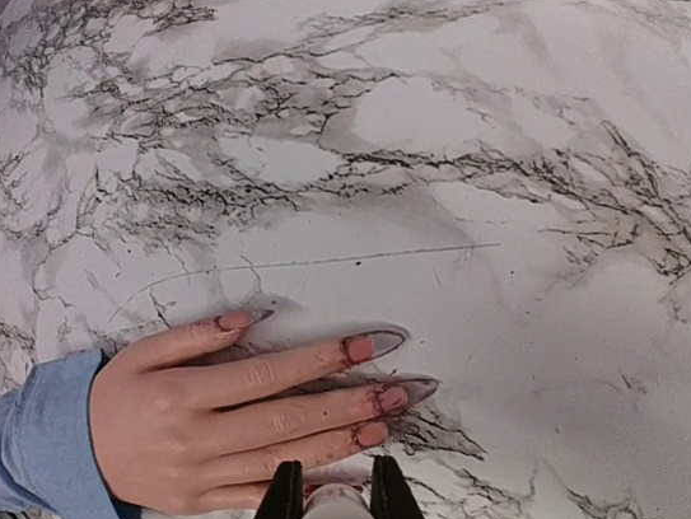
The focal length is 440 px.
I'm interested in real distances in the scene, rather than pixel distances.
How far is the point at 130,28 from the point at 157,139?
0.463 ft

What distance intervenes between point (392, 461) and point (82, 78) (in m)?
0.378

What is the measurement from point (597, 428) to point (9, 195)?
17.33 inches

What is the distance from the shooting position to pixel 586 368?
0.504ft

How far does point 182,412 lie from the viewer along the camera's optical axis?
6.46 inches

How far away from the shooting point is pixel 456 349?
17.1 cm

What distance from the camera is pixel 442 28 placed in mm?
210

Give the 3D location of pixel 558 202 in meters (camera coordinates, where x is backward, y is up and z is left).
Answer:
(-0.172, 0.024, -0.091)

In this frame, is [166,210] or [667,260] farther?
[166,210]

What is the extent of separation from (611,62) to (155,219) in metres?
0.261

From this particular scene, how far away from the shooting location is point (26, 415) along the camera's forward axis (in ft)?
0.603

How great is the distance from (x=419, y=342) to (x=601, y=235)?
0.295 ft

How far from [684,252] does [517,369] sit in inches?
3.56

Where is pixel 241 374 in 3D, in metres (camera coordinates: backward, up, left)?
(-0.168, -0.046, 0.041)

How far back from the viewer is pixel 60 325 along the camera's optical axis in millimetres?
243

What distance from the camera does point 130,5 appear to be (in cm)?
31.4

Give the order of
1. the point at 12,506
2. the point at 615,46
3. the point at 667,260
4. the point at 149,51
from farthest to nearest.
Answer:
the point at 149,51 → the point at 12,506 → the point at 615,46 → the point at 667,260

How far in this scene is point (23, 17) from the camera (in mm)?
418

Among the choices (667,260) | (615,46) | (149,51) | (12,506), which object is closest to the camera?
(667,260)

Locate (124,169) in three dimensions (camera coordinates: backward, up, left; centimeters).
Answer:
(-25.5, 5.8, 14.3)

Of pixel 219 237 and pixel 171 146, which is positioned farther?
pixel 171 146

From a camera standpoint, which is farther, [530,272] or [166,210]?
[166,210]

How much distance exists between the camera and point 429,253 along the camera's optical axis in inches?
7.26
